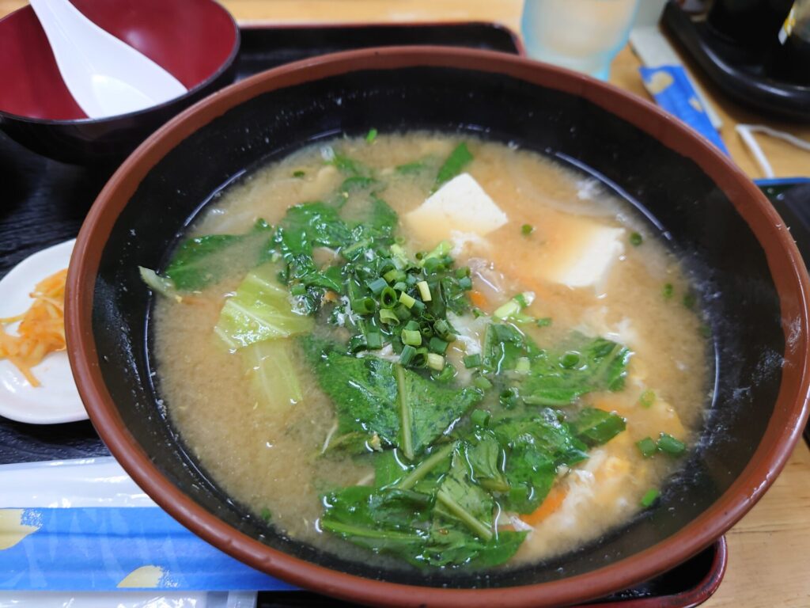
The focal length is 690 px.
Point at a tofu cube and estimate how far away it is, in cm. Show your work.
Pixel: (456, 211)
Opposite edges: (405, 221), (496, 204)
Size in pixels = √((496 − 405)² + (221 − 204)²) = 93 px
True size ≈ 3.3 cm
Distance = focal length × true size / size in pixels = 690 × 3.3 / 93 = 24.5 cm
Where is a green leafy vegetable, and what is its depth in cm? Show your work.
Pixel: (424, 516)
Opposite edges: (325, 505), (524, 533)
Size in pixels = √((524 − 325)² + (533 − 505)²) = 201 px
True size ≈ 5.1 cm
Distance = focal length × true size / size in pixels = 690 × 5.1 / 201 = 17.5 cm
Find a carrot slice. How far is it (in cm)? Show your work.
Pixel: (546, 506)
Opposite edges: (527, 522), (566, 488)
Size in pixels = √((566 − 527)² + (522 − 488)²) = 52 px
True size ≈ 1.4 cm
Distance = focal length × true size / size in pixels = 690 × 1.4 / 52 = 18.6 cm
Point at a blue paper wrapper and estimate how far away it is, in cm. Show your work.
Pixel: (679, 99)
Opposite edges: (650, 67), (728, 153)
Size in pixels = √((728 − 650)² + (153 − 67)²) = 116 px
True size ≈ 5.1 cm
Distance = focal length × true size / size in pixels = 690 × 5.1 / 116 = 30.3 cm
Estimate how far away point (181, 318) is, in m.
0.22
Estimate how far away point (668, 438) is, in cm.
19.5
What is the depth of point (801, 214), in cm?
24.3
